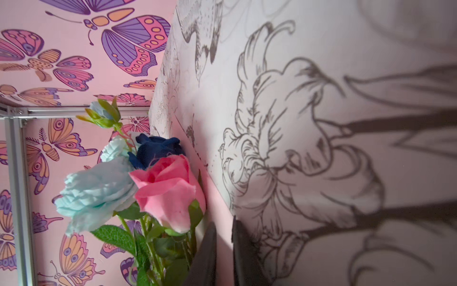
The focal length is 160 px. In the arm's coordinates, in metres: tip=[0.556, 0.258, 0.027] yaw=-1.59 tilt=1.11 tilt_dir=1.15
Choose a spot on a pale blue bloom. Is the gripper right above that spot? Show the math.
Pale blue bloom: at (96, 193)
Where the gripper would land: (237, 225)
Offset right in the image ≈ -0.074 m
Offset up in the image ≈ 0.009 m
Image right, in the arm's axes = (cos(yaw), sin(yaw)) = (cos(-1.59), sin(-1.59)) = (-0.019, -1.000)
Image up, in the arm's axes = (-sin(yaw), cos(yaw)) = (1.000, -0.019)
Move = offset right · image right + offset up · image up = -0.074 · (-0.019, -1.000) + 0.009 · (1.000, -0.019) = (0.010, 0.074) m
New position = tip + move = (0.556, 0.258) + (0.010, 0.074) = (0.566, 0.332) m
Distance to move = √(0.010² + 0.074²) = 0.075 m
Lined up (within 0.02 m)? 0.075 ≥ 0.02, so no
